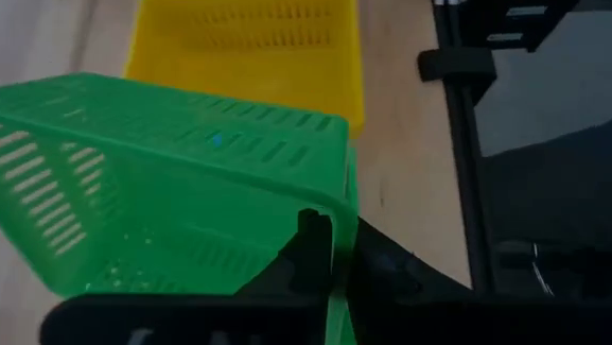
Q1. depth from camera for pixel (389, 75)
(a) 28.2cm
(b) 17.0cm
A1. a

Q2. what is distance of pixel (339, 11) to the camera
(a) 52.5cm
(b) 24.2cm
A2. b

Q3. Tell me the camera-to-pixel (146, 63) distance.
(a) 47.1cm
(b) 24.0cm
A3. b

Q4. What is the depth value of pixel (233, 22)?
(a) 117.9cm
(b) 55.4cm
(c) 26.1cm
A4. c

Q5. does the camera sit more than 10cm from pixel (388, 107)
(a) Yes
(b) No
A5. a

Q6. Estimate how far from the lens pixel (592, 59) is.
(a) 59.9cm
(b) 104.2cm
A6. b

